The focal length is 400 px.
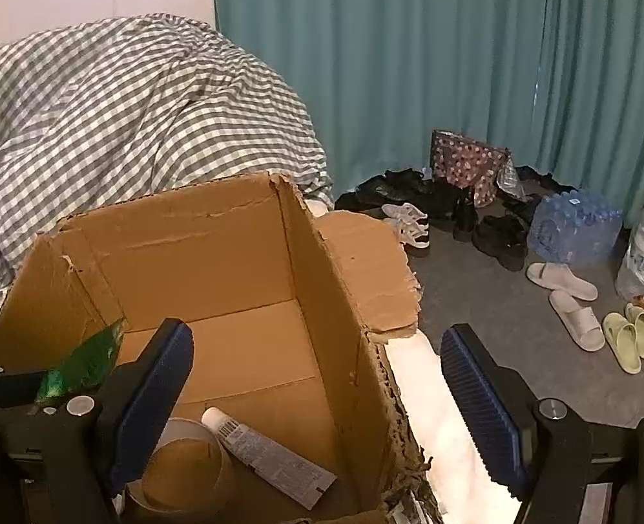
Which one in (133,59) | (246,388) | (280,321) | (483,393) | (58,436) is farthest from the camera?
(133,59)

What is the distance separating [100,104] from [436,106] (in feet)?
5.149

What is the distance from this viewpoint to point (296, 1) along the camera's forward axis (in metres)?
1.187

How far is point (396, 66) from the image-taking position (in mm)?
1480

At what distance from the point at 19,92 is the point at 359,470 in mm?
602

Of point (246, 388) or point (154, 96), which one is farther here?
point (154, 96)

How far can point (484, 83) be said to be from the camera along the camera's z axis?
164.9cm

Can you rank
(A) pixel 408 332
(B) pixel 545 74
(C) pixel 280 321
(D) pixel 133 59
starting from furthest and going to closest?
(B) pixel 545 74, (D) pixel 133 59, (C) pixel 280 321, (A) pixel 408 332

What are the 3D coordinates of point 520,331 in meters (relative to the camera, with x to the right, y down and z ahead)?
(0.632, 0.235, 1.153)

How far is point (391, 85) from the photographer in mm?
1528

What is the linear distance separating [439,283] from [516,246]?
1.202 ft

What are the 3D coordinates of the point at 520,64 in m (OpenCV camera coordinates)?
(0.983, -0.937, 1.600)

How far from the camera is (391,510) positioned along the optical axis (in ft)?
0.400

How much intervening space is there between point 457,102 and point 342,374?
176.5 cm

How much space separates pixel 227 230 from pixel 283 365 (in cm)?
13.2

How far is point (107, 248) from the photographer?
1.095 feet

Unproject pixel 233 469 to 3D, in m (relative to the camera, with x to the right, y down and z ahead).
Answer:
(-0.065, 0.158, 0.268)

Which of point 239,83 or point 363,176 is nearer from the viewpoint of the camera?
point 239,83

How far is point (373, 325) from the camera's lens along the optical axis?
0.611 ft

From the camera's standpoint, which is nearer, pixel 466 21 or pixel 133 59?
pixel 133 59

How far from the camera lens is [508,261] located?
54.94 inches

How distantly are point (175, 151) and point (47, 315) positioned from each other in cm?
26.7

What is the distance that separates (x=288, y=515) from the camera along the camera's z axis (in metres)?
0.245
